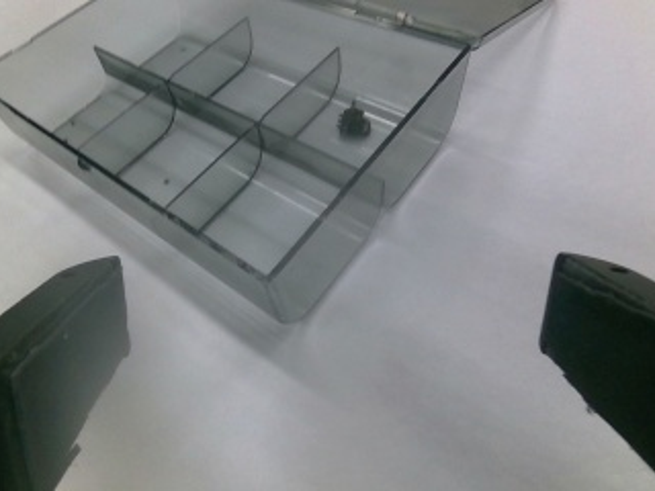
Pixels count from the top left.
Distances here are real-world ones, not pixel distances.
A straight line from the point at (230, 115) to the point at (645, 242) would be 17 centimetres long.
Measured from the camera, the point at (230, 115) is 19 centimetres away.
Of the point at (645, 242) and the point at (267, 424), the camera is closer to the point at (267, 424).
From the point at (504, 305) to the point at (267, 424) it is 9 centimetres.
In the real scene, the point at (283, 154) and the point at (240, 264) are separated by 8 centimetres, point to point.
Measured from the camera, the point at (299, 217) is 19 centimetres away.
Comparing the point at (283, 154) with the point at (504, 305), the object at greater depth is the point at (283, 154).
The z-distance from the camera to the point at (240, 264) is 12 centimetres.
